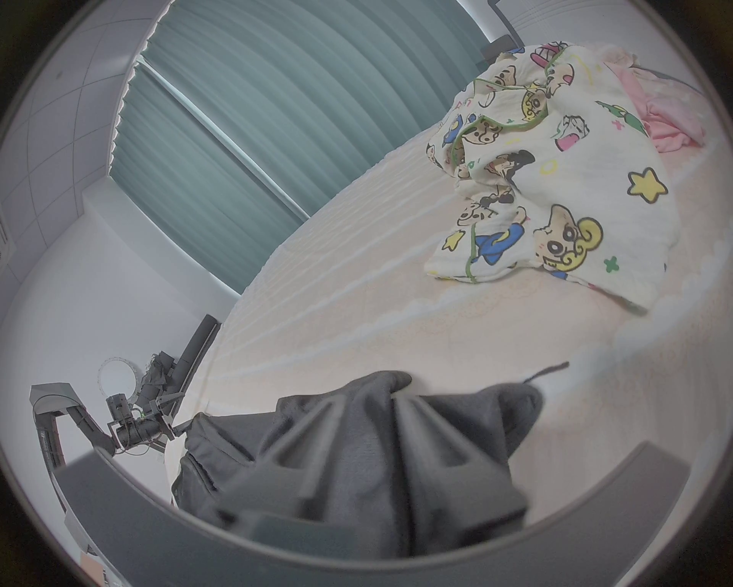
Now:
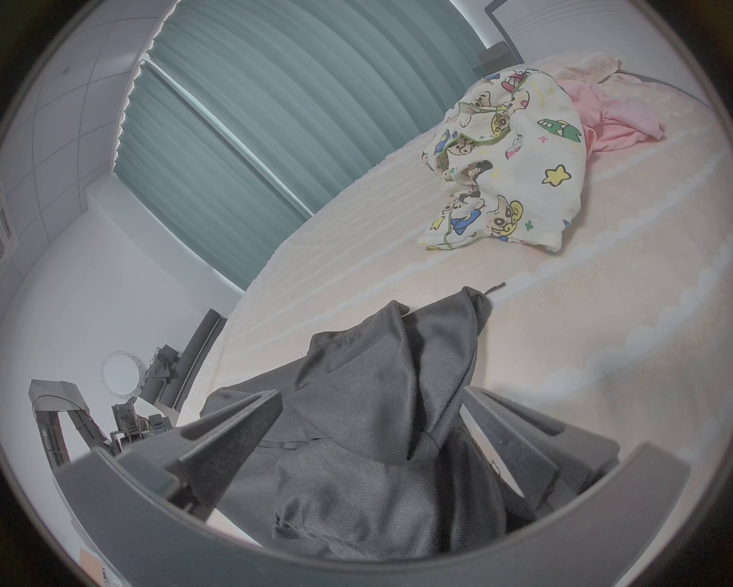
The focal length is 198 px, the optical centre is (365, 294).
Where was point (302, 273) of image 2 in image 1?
[288, 288]
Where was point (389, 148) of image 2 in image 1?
[389, 147]
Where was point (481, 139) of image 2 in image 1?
[509, 124]
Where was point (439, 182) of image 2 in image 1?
[449, 181]
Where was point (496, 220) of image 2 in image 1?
[550, 245]
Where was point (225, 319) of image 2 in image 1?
[220, 326]
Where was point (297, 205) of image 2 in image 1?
[294, 207]
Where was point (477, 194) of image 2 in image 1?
[508, 198]
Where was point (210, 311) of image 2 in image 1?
[207, 316]
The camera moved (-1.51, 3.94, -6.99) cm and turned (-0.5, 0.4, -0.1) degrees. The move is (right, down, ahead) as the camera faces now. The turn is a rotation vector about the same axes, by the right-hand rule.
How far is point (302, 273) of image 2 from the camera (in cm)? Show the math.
Match in image 1: (288, 288)
Lens distortion: small
With the camera's turn undone = (288, 288) rotated by (0.5, -0.4, 0.1) degrees = (286, 286)
Shift in x = 286 − 302 = -16 px
Pixels from centre = 286 − 365 = -79 px
Depth = (focal length × move right − pixels from centre × move ahead) / shift = (198 × (-1.51) − (-79) × (-6.99)) / (-16) = (-298.98 − 552.21) / (-16) = -851.19 / (-16) = 53.2 cm
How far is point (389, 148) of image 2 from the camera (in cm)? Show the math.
Match in image 1: (389, 147)
Lens distortion: too large to triangulate
Estimated depth ≈ 118.2 cm
